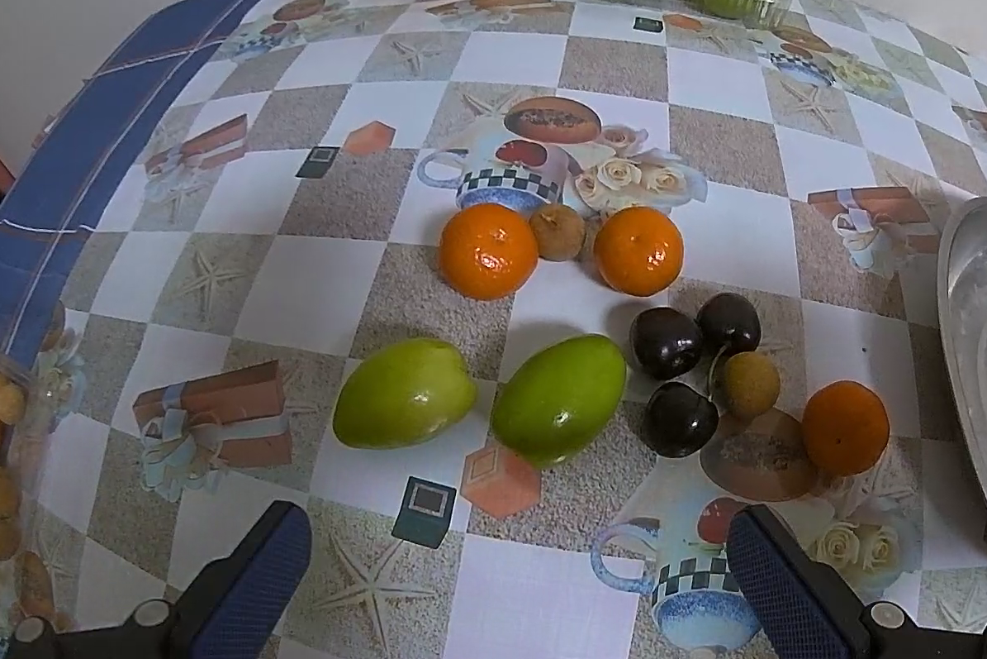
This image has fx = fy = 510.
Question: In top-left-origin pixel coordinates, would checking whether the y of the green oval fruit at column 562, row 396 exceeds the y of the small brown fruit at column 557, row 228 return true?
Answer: Yes.

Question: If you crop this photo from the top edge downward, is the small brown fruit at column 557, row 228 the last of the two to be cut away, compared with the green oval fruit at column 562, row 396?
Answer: No.

